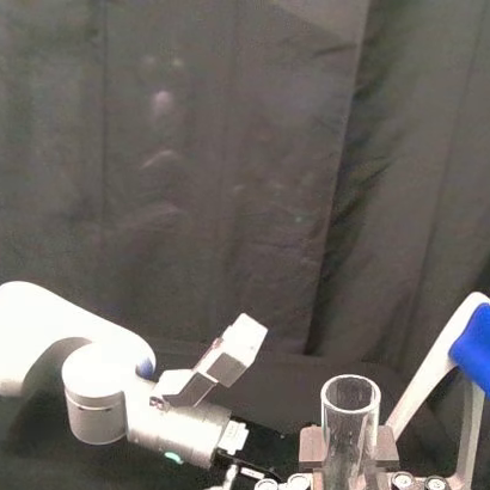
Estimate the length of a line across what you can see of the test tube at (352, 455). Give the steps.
True span ≈ 1.6 cm
Opposite edges: (325, 455), (374, 455)
Span in pixels = 374 − 325 = 49 px
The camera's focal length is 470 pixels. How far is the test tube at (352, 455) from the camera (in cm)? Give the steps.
Depth = focal length × true span ÷ span in pixels = 470 × 1.6 ÷ 49 = 15.3 cm
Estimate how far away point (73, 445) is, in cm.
55.8
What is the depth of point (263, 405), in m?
0.742
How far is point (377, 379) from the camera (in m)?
0.901
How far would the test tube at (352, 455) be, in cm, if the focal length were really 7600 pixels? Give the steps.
Depth = focal length × true span ÷ span in pixels = 7600 × 1.6 ÷ 49 = 248.2 cm
